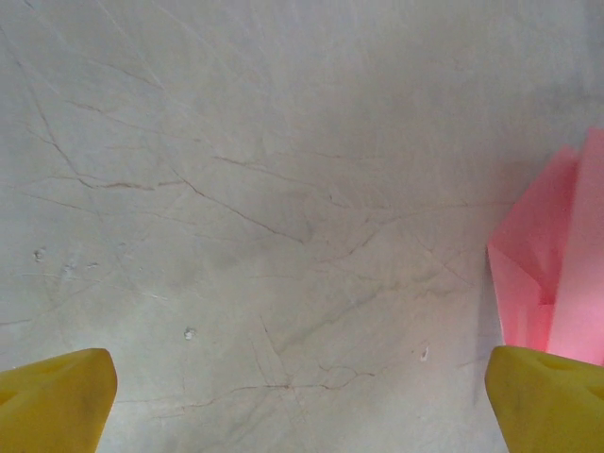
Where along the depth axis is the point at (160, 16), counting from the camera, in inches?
I'd say 5.5in.
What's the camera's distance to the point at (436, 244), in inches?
Roughly 8.4in.
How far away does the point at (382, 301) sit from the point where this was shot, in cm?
That's 19.7cm.
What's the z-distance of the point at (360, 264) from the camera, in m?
I'd say 0.189m.
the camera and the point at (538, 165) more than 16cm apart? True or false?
True
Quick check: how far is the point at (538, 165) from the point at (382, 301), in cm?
Somewhere around 16.2cm.
